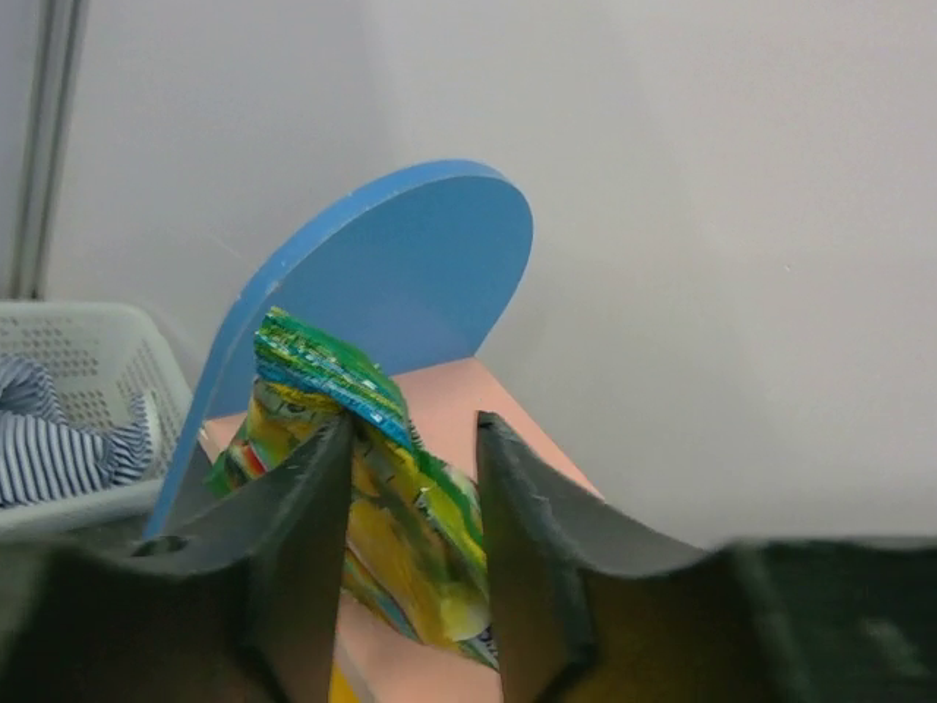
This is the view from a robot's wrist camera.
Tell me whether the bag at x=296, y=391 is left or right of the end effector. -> left
